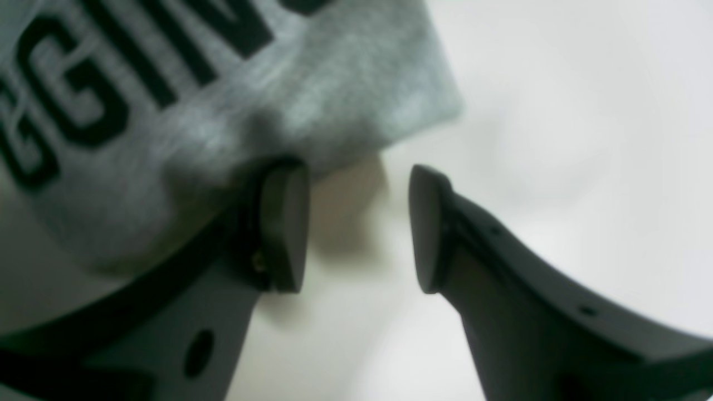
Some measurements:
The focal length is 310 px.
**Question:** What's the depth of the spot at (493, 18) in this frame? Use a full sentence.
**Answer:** The spot at (493, 18) is at a depth of 5.6 inches.

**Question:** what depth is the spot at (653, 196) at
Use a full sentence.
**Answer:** The distance from the camera to the spot at (653, 196) is 6.1 inches.

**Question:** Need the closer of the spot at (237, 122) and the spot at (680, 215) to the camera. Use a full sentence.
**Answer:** Between the spot at (237, 122) and the spot at (680, 215), the one that comes first in depth is the spot at (237, 122).

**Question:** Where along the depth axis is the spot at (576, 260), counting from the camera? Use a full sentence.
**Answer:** The spot at (576, 260) lies at roughly 6.2 inches from the camera.

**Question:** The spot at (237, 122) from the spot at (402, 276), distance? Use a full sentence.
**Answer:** The straight-line distance between the spot at (237, 122) and the spot at (402, 276) is 4.2 inches.

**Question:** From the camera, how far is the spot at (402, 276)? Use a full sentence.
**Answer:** The spot at (402, 276) is at a depth of 6.2 inches.

